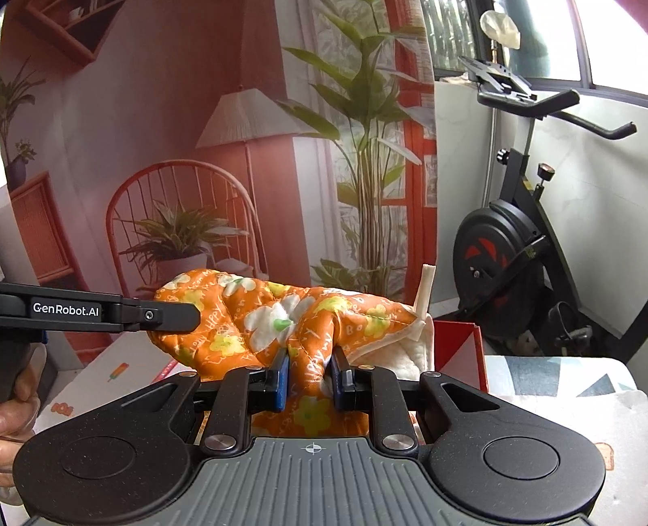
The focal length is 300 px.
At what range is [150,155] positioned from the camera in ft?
1.97

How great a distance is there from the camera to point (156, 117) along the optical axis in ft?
1.84

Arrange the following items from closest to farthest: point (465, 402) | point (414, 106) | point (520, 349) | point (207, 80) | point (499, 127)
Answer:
point (465, 402) < point (207, 80) < point (414, 106) < point (520, 349) < point (499, 127)

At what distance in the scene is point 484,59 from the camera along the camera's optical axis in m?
0.91

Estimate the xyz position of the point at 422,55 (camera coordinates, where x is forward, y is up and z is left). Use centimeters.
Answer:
(57.5, 58.7, -29.0)

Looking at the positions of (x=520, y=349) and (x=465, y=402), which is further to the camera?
(x=520, y=349)

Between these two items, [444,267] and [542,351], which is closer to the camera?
[542,351]

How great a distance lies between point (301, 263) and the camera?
2.638 ft

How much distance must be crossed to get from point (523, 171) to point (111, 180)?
1128 mm

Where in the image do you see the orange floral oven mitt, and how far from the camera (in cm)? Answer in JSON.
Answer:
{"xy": [284, 319], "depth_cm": 16.8}

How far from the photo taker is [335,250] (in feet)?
2.62

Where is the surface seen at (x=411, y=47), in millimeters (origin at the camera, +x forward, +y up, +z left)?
(562, 600, -258)

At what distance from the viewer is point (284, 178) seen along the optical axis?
69.1cm

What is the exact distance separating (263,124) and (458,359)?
61.3cm

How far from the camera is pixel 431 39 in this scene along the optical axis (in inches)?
39.12

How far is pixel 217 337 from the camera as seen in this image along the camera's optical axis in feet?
0.54

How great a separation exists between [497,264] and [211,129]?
0.94 metres

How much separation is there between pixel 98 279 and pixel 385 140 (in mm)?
861
